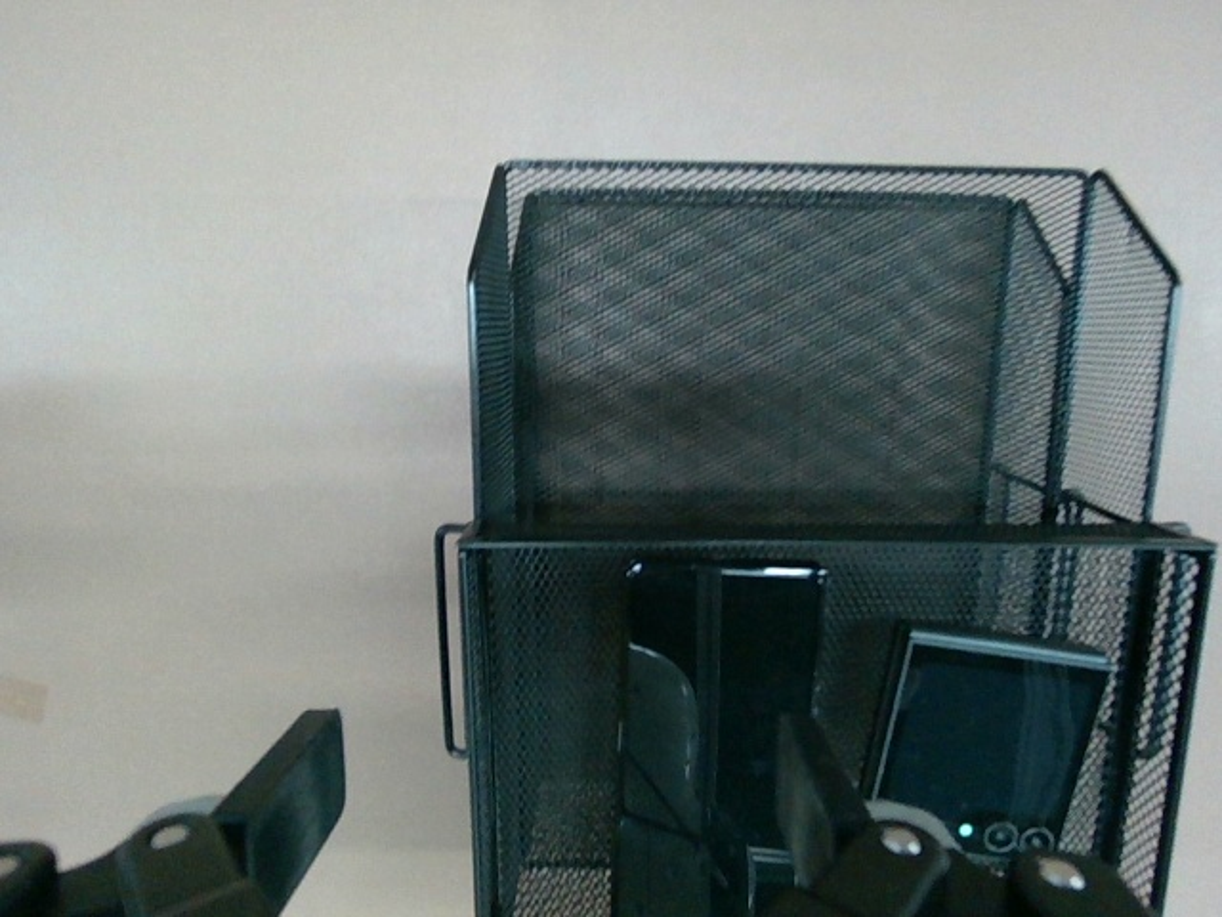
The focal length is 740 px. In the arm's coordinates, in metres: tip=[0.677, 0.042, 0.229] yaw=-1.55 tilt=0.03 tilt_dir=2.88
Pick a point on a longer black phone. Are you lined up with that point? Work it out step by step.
Longer black phone: pixel (736, 709)
Spot straight below the gripper: (584, 588)
Error right in the picture ≈ 0.053 m
Error up in the picture ≈ -0.044 m
Picture right, in the arm's axes = (cos(yaw), sin(yaw)) = (cos(-1.55), sin(-1.55)) = (0.021, -1.000)
Picture up, in the arm's axes = (-sin(yaw), cos(yaw)) = (1.000, 0.021)
Move = error right × picture right + error up × picture up = 0.053 × (0.021, -1.000) + (-0.044) × (1.000, 0.021) = (-0.043, -0.054) m
New position = tip + move = (0.677, 0.042) + (-0.043, -0.054) = (0.634, -0.012) m
Distance to move = √((-0.043)² + (-0.054)²) = 0.069 m
Lined up (within 0.02 m)? 0.069 ≥ 0.02, so no
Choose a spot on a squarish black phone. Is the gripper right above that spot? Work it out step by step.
Squarish black phone: pixel (984, 734)
Spot straight below the gripper: (584, 588)
Error right in the picture ≈ 0.142 m
Error up in the picture ≈ -0.054 m
Picture right, in the arm's axes = (cos(yaw), sin(yaw)) = (cos(-1.55), sin(-1.55)) = (0.021, -1.000)
Picture up, in the arm's axes = (-sin(yaw), cos(yaw)) = (1.000, 0.021)
Move = error right × picture right + error up × picture up = 0.142 × (0.021, -1.000) + (-0.054) × (1.000, 0.021) = (-0.051, -0.143) m
New position = tip + move = (0.677, 0.042) + (-0.051, -0.143) = (0.626, -0.101) m
Distance to move = √((-0.051)² + (-0.143)²) = 0.152 m
Lined up (within 0.02 m)? 0.152 ≥ 0.02, so no
